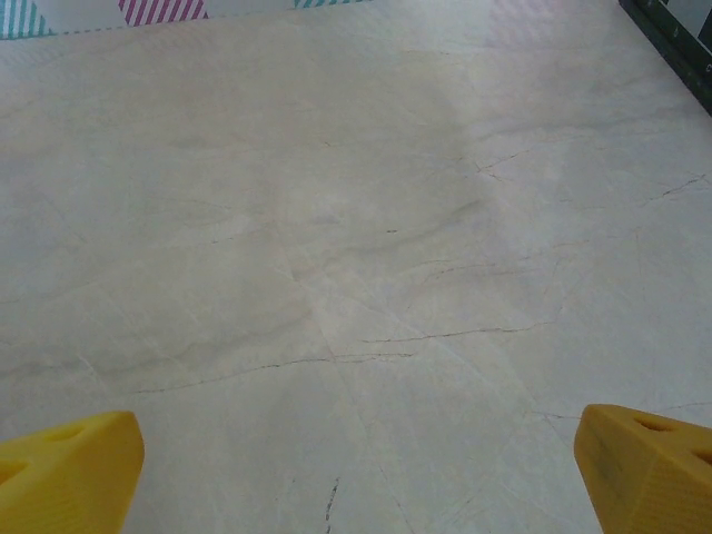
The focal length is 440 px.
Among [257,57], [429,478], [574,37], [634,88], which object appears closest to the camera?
[429,478]

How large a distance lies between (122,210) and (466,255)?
0.187m

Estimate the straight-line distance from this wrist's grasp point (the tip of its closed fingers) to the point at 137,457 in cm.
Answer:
4.8

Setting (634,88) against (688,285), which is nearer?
(688,285)

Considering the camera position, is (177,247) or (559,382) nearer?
(559,382)

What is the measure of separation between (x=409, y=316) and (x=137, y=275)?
0.436ft

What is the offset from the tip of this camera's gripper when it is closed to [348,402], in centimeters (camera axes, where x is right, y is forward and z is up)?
(-0.2, 6.6, -1.4)

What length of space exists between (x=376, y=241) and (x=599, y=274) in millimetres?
94

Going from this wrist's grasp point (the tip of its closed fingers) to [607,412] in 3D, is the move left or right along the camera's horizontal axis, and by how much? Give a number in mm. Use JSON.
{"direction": "right", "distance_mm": 48}

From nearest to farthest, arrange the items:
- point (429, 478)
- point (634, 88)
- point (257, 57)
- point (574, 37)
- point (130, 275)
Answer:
1. point (429, 478)
2. point (130, 275)
3. point (634, 88)
4. point (574, 37)
5. point (257, 57)

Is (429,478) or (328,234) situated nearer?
(429,478)

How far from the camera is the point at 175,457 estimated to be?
155 mm

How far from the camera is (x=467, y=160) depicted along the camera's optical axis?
22.9 centimetres

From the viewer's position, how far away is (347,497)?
0.140 m

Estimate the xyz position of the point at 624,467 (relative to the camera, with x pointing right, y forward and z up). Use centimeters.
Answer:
(4.9, 7.8, -3.6)

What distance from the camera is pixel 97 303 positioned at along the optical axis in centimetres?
20.4

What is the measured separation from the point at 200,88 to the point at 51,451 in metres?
0.297

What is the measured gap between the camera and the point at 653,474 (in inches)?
2.79

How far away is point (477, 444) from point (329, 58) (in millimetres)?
278

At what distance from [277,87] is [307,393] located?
22.3cm

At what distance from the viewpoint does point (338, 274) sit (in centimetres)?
19.5

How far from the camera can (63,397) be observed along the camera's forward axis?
17.5cm

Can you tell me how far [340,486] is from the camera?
14.2 centimetres

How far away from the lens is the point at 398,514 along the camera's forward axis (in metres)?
0.135

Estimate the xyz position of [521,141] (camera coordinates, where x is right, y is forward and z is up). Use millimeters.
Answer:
(91, 232, 68)

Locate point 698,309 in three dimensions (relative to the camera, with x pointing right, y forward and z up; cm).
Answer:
(13.0, 16.2, -1.5)

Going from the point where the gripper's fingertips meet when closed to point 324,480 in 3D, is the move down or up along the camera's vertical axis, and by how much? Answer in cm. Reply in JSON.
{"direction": "down", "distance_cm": 3.5}
